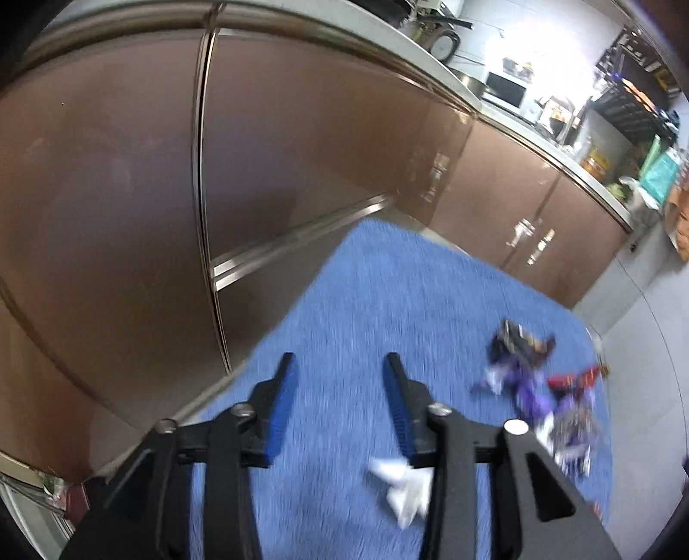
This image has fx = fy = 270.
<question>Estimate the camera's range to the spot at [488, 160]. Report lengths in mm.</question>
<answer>961 mm</answer>
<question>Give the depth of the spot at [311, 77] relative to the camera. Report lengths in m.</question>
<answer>0.237 m</answer>
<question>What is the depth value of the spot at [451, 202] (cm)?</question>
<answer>118.3 cm</answer>
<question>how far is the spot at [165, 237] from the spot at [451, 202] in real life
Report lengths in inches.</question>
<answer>49.8 in</answer>
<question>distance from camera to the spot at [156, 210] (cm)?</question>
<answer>20.1 cm</answer>
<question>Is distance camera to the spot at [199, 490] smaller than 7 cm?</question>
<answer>No</answer>
